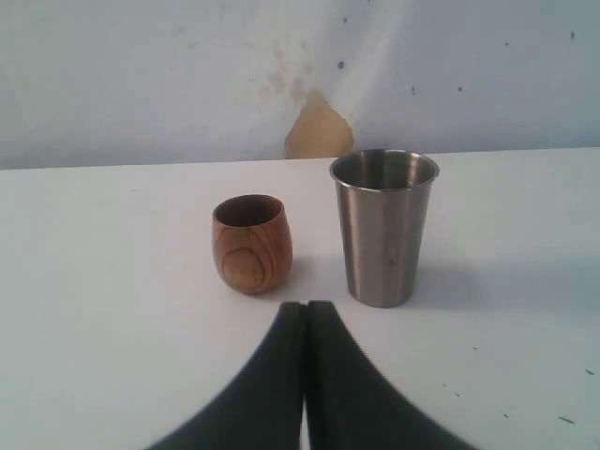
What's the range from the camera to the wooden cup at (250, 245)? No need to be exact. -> 15 in
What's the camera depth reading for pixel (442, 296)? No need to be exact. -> 16 in
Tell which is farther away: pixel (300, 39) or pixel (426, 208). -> pixel (300, 39)
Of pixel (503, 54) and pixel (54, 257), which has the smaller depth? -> pixel (54, 257)
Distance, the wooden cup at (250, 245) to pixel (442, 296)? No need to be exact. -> 7 in
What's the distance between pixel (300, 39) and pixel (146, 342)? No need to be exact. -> 18 in
